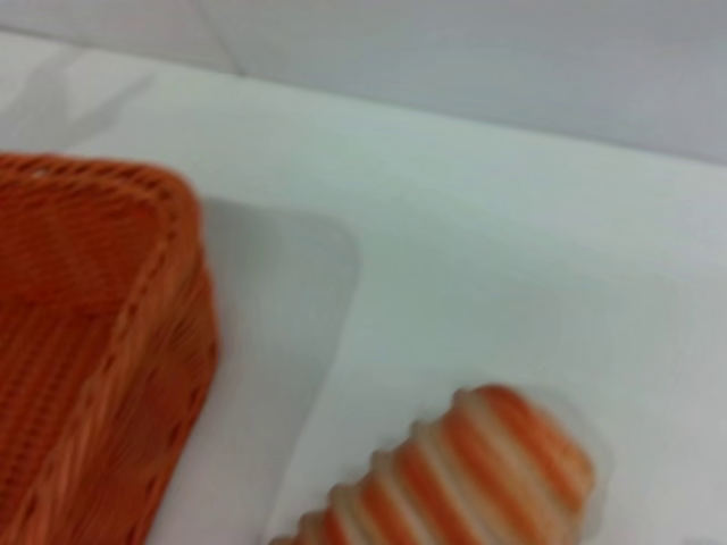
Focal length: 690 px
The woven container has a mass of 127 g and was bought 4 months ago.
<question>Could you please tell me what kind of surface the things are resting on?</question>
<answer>A plain white surface</answer>
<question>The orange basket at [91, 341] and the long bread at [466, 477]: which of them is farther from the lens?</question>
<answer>the orange basket</answer>
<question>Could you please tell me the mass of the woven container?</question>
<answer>The woven container has a mass of 127 g.</answer>
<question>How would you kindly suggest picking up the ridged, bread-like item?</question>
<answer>Gently, without squeezing it hard</answer>
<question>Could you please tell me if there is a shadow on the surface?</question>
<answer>Yes, there is</answer>
